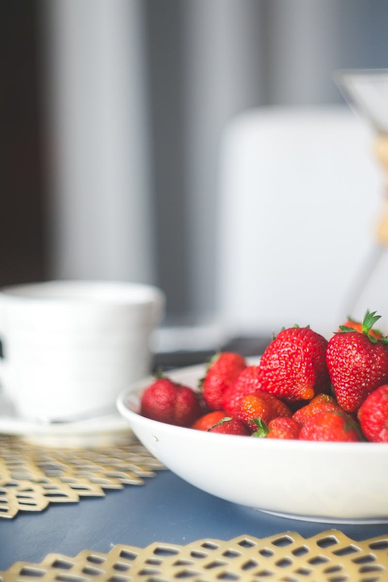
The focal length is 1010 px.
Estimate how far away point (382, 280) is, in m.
0.668
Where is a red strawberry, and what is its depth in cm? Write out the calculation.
Location: (295, 364)
Edges: (282, 398), (309, 327)
Apparent size = sqrt((309 - 282)**2 + (398 - 327)**2) = 76 px
Physical size ~ 4.0 cm
Distance = focal length * physical size / apparent size = 1010 * 4.0 / 76 = 53.2 cm
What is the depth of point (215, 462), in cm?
49.5
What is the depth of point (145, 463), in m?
0.564
